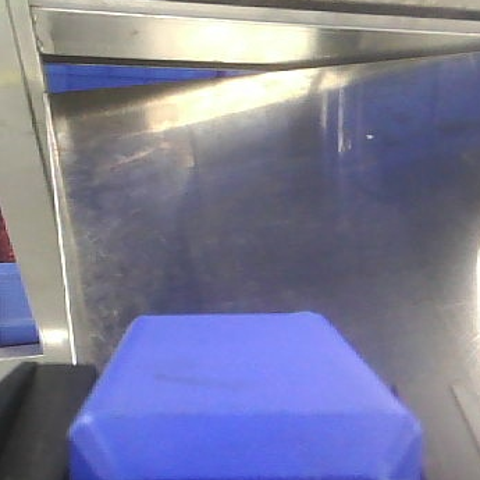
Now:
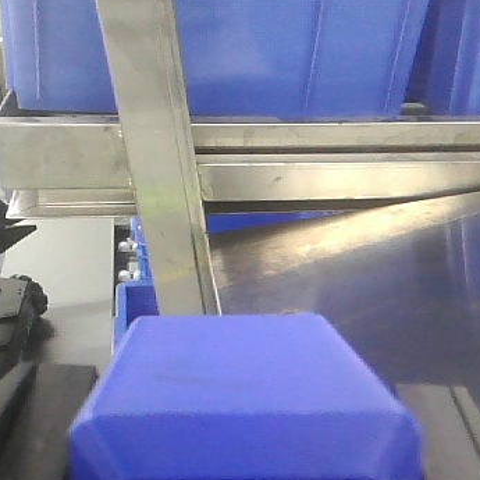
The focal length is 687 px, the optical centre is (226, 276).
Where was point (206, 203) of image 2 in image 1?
[44, 56]
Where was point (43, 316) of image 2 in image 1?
out of view
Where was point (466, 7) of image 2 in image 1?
out of view
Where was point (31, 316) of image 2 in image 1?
out of view
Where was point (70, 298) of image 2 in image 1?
out of view
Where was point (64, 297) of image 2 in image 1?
out of view
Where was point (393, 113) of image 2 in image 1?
out of view
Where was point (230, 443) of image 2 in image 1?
moved
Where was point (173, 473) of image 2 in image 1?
moved
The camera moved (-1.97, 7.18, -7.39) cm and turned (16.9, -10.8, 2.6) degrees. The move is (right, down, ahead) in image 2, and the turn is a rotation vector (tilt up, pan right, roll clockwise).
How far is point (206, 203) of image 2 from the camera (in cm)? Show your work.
In image 1: (44, 56)
Lens distortion: small
Corrected for the turn = (44, 56) rotated by (-16.9, 10.8, -2.6) degrees = (179, 274)
Shift in y = 274 - 203 = 71 px
Pixels from centre = 274 - 276 = -2 px
Depth = (focal length * move down - pixels from centre * move ahead) / shift = (687 * 7.18 - (-2) * (-7.39)) / 71 = (4932.66 - 14.78) / 71 = 4917.88 / 71 = 69.3 cm
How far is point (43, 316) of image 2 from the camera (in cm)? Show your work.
In image 1: out of view, so can't triangulate
Depth by eye ≈ 201.3 cm
